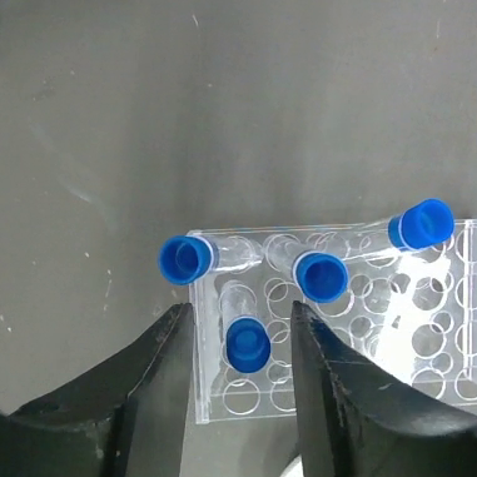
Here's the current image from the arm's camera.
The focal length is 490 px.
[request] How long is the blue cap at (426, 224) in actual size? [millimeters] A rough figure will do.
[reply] 19 mm
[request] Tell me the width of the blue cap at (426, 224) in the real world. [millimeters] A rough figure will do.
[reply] 12 mm
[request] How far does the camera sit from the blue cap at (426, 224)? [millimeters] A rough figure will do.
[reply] 138 mm
